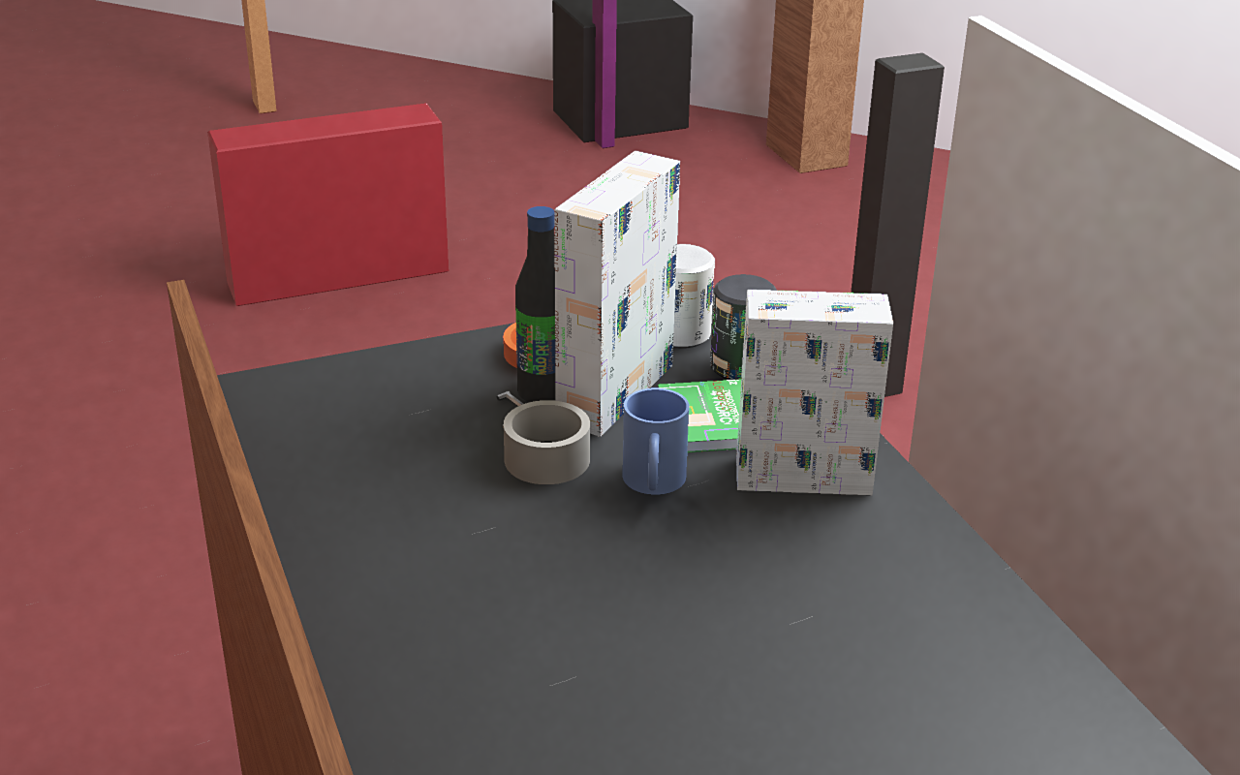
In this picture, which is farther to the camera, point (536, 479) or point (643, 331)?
point (643, 331)

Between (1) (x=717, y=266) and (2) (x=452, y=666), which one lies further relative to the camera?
(1) (x=717, y=266)

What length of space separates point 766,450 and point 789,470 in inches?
1.36

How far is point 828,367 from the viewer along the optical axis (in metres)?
1.596

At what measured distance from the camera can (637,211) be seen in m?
1.695

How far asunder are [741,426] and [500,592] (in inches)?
12.22

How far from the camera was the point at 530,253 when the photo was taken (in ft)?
5.716

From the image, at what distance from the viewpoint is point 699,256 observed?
1909 millimetres

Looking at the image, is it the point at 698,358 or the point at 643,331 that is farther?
the point at 698,358

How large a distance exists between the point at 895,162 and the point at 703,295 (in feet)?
4.032

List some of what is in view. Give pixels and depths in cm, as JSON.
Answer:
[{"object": "mug", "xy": [655, 441], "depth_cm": 161.7}, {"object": "box", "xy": [616, 286], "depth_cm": 169.7}]

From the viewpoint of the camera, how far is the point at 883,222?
10.086 ft

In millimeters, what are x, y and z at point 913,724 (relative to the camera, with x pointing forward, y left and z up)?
(1382, -258, -297)

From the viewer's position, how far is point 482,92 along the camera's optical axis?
477.8 cm

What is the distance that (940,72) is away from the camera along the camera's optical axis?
9.665ft

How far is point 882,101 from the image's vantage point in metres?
2.974

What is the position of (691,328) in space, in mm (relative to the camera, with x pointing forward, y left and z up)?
(1920, -87, 72)

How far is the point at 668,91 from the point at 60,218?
1686mm
